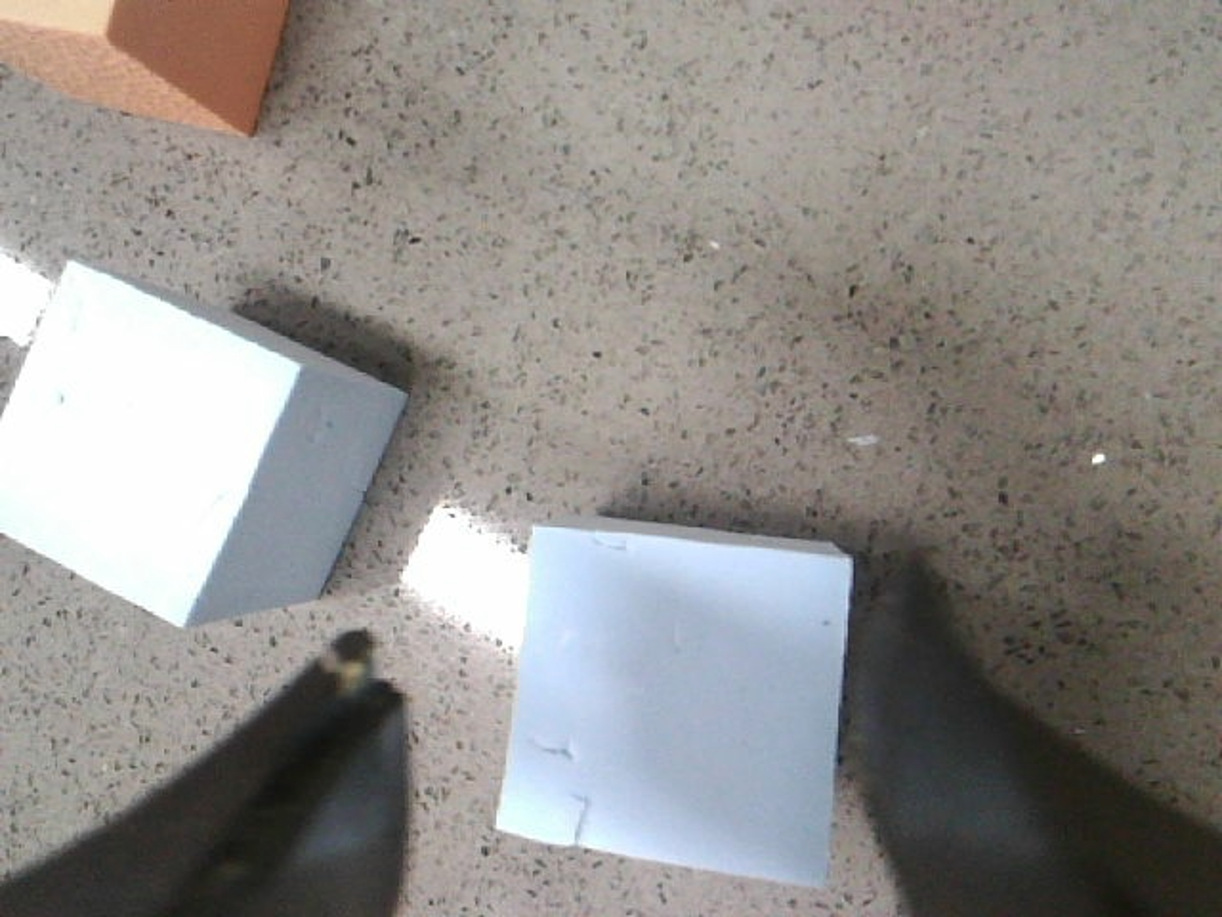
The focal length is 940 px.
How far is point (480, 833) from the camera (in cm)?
23.8
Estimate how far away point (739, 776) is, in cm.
17.0
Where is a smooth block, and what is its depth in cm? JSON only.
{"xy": [676, 715], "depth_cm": 17.2}
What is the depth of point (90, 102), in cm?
26.7
